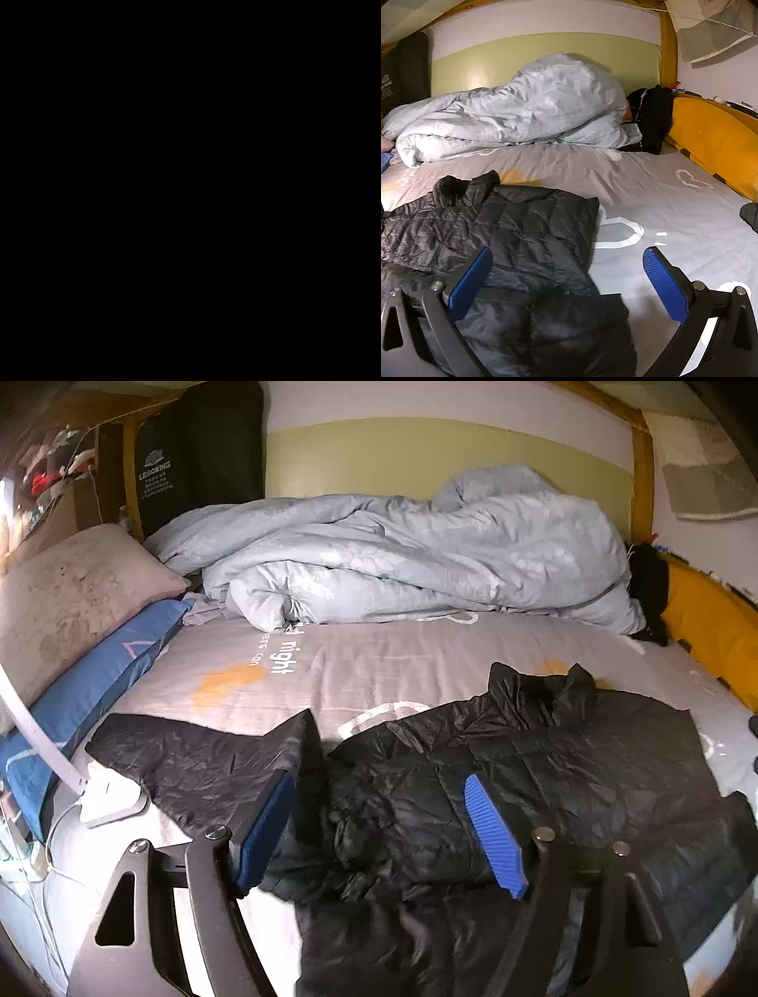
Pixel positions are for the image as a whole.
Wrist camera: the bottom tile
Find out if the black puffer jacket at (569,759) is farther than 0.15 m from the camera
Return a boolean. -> True
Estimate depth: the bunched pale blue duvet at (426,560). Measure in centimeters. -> 53.7
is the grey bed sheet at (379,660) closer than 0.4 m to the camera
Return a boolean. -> False
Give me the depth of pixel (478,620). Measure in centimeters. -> 57.6
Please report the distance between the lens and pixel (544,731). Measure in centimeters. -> 30.9
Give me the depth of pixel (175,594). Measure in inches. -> 24.7
